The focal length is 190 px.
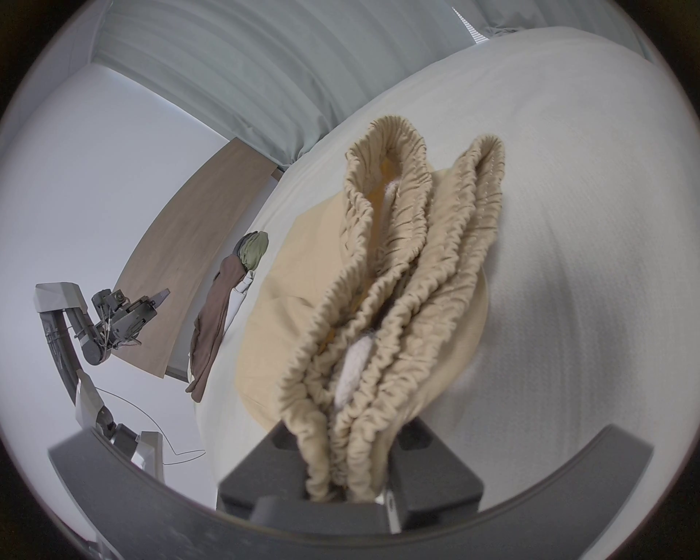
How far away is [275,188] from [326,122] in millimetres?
516

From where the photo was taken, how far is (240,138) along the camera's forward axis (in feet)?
3.35

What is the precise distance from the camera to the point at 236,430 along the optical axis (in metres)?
0.19

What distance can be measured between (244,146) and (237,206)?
51.4cm

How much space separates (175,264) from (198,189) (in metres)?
0.45

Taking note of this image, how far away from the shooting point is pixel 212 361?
382 millimetres

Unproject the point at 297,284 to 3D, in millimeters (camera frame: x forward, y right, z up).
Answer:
(187, -52, -4)

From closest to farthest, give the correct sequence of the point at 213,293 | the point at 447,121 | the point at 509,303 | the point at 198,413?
the point at 509,303
the point at 447,121
the point at 198,413
the point at 213,293

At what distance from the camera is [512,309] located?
71mm

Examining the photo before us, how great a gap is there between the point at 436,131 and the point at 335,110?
3.485 feet

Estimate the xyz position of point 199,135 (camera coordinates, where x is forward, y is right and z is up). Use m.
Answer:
(0.883, -1.038, 1.003)

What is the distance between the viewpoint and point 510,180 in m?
0.09

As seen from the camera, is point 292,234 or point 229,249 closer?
point 292,234

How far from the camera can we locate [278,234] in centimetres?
44.2

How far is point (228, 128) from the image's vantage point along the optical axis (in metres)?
0.94

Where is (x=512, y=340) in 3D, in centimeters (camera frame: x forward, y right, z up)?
(6.6, 7.3, -2.7)

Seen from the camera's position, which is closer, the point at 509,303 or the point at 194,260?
the point at 509,303

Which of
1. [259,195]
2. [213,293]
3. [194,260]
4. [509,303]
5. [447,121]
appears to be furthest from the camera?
[259,195]

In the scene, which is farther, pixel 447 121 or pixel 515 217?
pixel 447 121

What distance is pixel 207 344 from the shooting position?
0.41m

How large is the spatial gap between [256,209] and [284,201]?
0.61 metres

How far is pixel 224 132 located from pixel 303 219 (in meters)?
1.46

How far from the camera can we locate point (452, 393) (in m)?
0.07
